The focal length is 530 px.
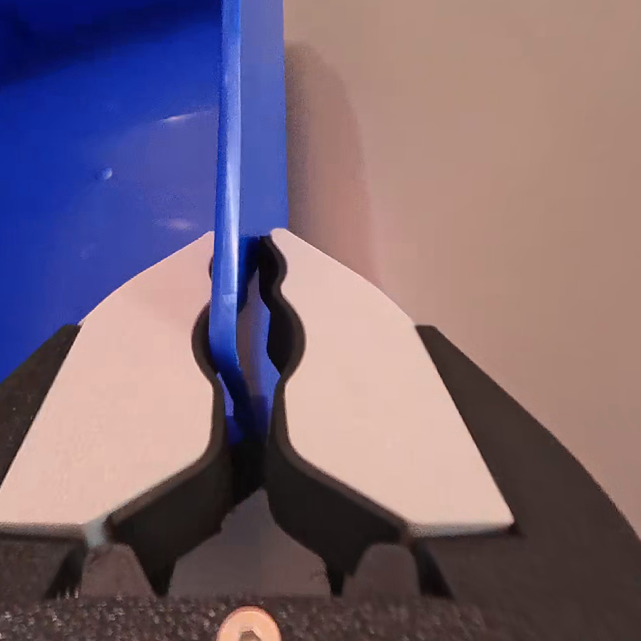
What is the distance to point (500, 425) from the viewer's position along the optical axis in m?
0.082

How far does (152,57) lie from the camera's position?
10.84 inches

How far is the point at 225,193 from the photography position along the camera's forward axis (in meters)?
0.111

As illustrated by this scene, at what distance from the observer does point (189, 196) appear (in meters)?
0.232

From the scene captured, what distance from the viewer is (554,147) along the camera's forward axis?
0.261 m

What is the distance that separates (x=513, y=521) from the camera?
0.071 m

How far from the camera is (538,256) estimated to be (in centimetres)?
23.7

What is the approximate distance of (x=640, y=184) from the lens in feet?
0.811

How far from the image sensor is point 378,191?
0.261 m
